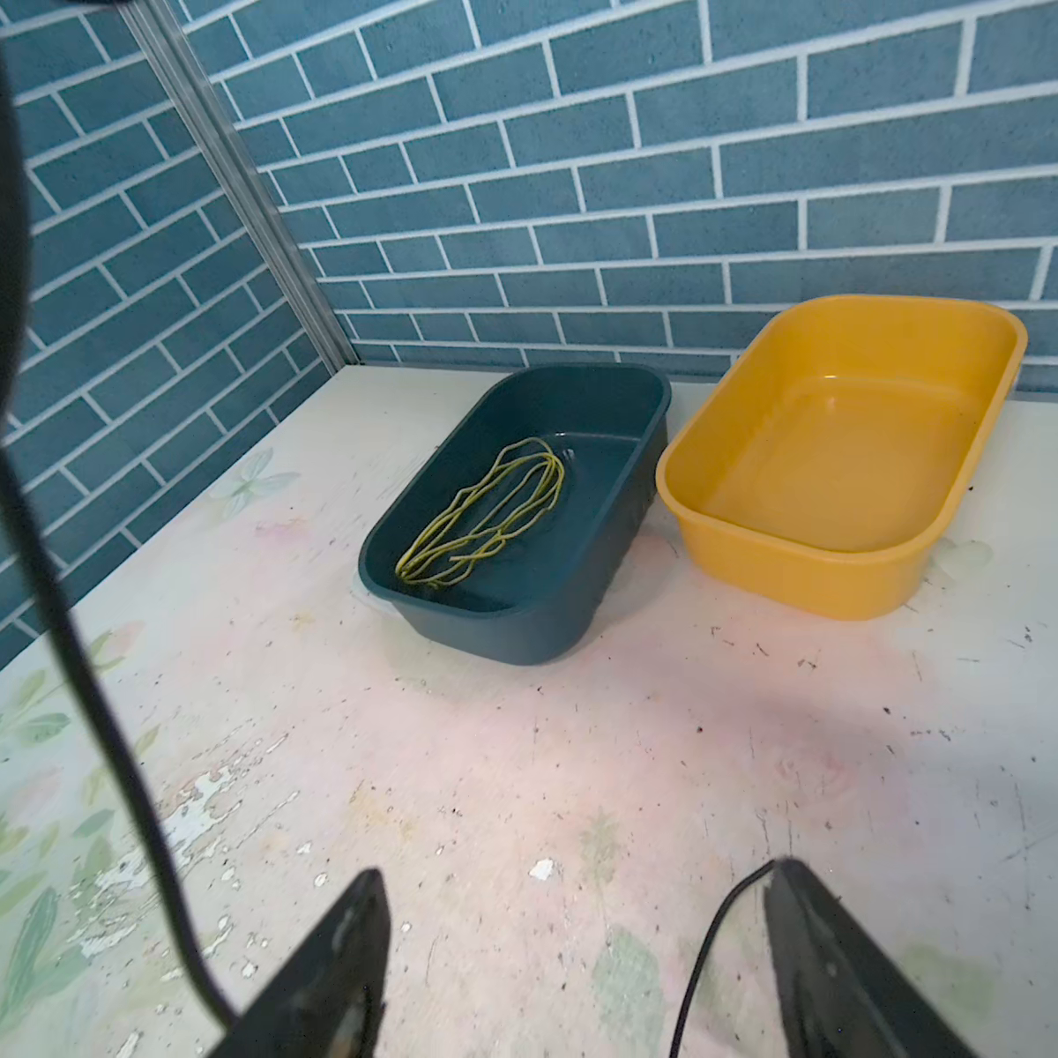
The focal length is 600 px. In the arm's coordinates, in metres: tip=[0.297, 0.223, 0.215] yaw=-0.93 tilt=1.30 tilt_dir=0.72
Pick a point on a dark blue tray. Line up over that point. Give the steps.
Dark blue tray: pixel (600, 431)
Spot straight below the gripper: below the image
Error right in the image ≈ -0.016 m
Error up in the image ≈ 0.409 m
Image right, in the arm's axes = (cos(yaw), sin(yaw)) = (cos(-0.93), sin(-0.93)) = (0.598, -0.802)
Image up, in the arm's axes = (-sin(yaw), cos(yaw)) = (0.802, 0.598)
Move = error right × image right + error up × image up = -0.016 × (0.598, -0.802) + 0.409 × (0.802, 0.598) = (0.318, 0.257) m
Goal = tip + move = (0.297, 0.223) + (0.318, 0.257) = (0.615, 0.480) m
Distance to move = √(0.318² + 0.257²) = 0.409 m
Lined up before moving (within 0.02 m)? 0.409 ≥ 0.02, so no
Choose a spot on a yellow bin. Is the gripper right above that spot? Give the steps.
Yellow bin: pixel (818, 468)
Spot straight below the gripper: below the image
Error right in the image ≈ 0.136 m
Error up in the image ≈ 0.315 m
Image right, in the arm's axes = (cos(yaw), sin(yaw)) = (cos(-0.93), sin(-0.93)) = (0.598, -0.802)
Image up, in the arm's axes = (-sin(yaw), cos(yaw)) = (0.802, 0.598)
Move = error right × image right + error up × image up = 0.136 × (0.598, -0.802) + 0.315 × (0.802, 0.598) = (0.334, 0.079) m
Goal = tip + move = (0.297, 0.223) + (0.334, 0.079) = (0.631, 0.302) m
Distance to move = √(0.334² + 0.079²) = 0.343 m
Lined up (within 0.02 m)? 0.343 ≥ 0.02, so no
